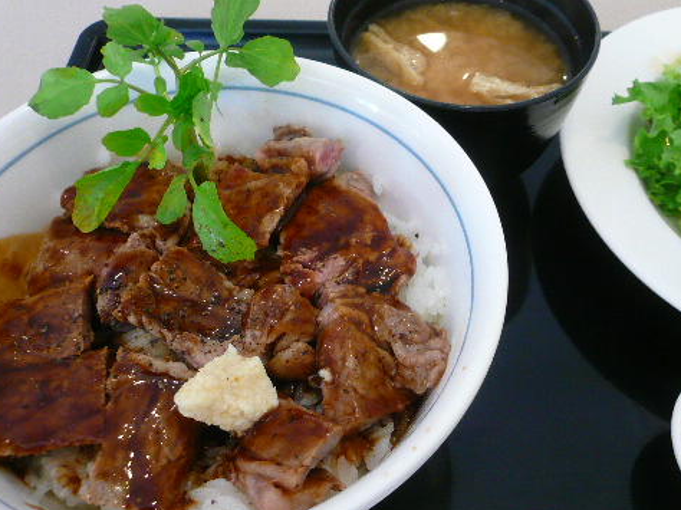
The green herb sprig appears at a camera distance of 10.5 inches.
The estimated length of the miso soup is 3.6 inches.
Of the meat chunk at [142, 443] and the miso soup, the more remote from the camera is the miso soup.
